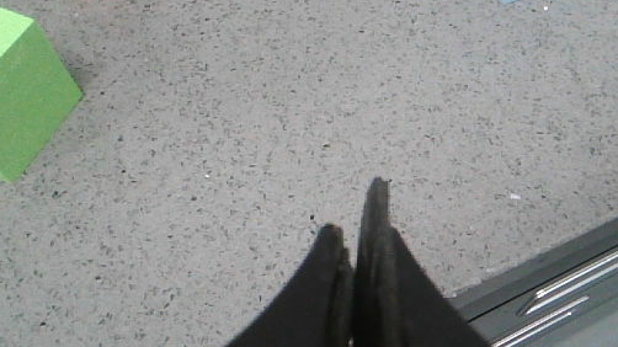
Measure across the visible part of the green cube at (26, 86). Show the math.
True span ≈ 7.9 cm
Endpoints: (26, 16), (26, 169)
Span in the image = 169 - 16 = 153 px
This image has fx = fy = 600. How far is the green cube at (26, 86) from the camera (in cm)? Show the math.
Depth = focal length * true span / span in the image = 600 * 7.9 / 153 = 31.0 cm
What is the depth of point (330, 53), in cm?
35.6
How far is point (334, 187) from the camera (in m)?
0.31
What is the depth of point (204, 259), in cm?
29.0
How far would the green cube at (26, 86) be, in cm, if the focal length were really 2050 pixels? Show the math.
Depth = focal length * true span / span in the image = 2050 * 7.9 / 153 = 105.8 cm
